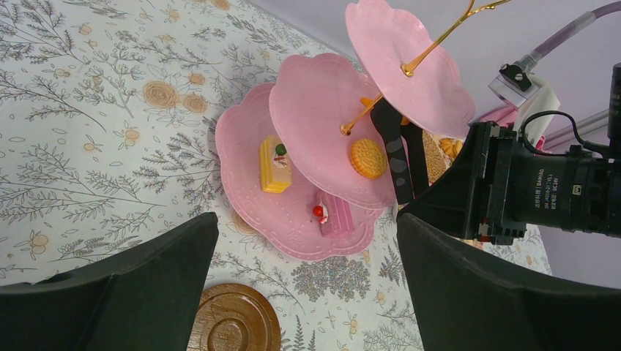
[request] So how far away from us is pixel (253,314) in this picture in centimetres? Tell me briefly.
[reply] 32.8 cm or so.
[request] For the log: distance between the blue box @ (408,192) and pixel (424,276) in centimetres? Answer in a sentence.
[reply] This image doesn't seem to have a blue box in it.
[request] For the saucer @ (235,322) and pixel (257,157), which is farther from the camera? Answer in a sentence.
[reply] Pixel (257,157) sits farther back.
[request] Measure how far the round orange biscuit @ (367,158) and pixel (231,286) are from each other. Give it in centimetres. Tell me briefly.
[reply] Roughly 20.0 cm.
